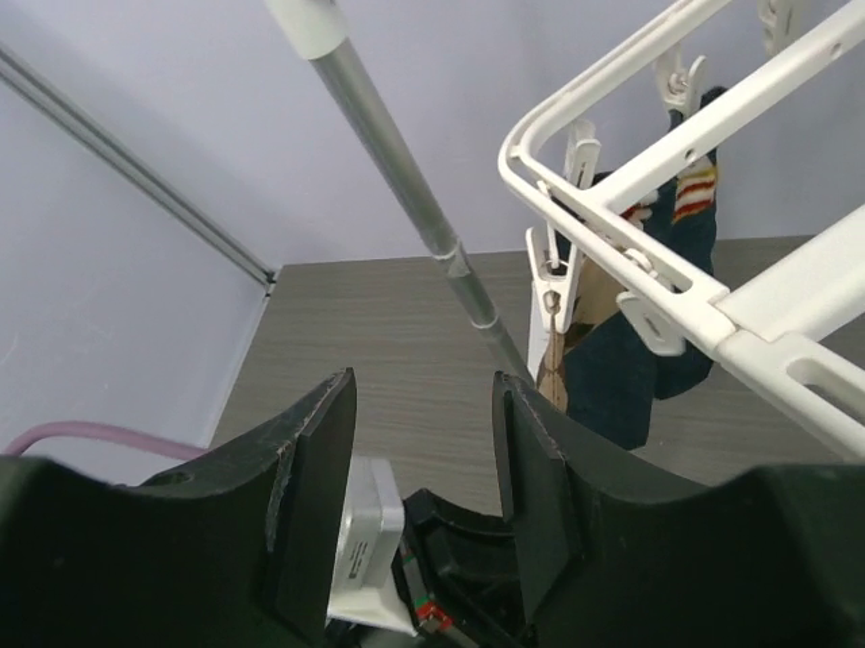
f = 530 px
**To approach the small white clip seen at (x=680, y=84) from the side away from the metal pole seen at (x=314, y=23), do I come in from the left or right, in the camera view?**
Right.

**If this photo were rotated 90 degrees counterclockwise, would the small white clip seen at (x=680, y=84) be above or below the metal pole seen at (x=314, y=23)?**
Above.

